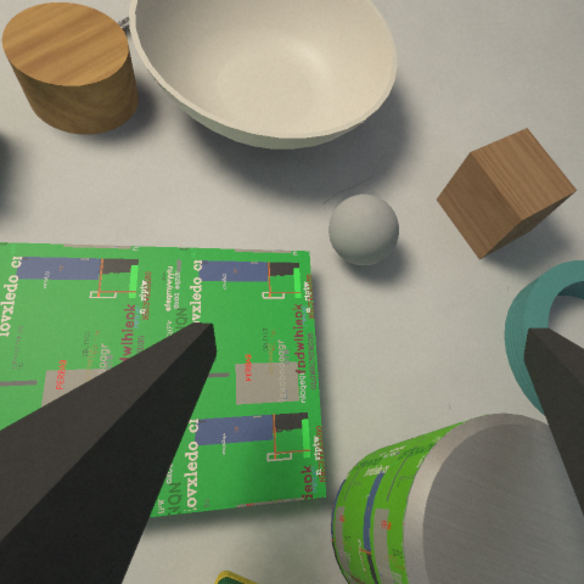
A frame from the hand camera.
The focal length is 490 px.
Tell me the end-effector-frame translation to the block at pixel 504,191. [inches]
Right: 2.9 inches, up: 0.9 inches and forward: 5.0 inches.

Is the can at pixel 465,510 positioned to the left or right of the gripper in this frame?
Right.

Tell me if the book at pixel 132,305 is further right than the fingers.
No.

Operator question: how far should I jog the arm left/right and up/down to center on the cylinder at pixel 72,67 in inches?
Left: 6.0 inches and up: 3.4 inches.

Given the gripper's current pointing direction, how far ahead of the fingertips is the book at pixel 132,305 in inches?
2.2 inches.

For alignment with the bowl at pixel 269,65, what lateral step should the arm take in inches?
Left: 2.7 inches.

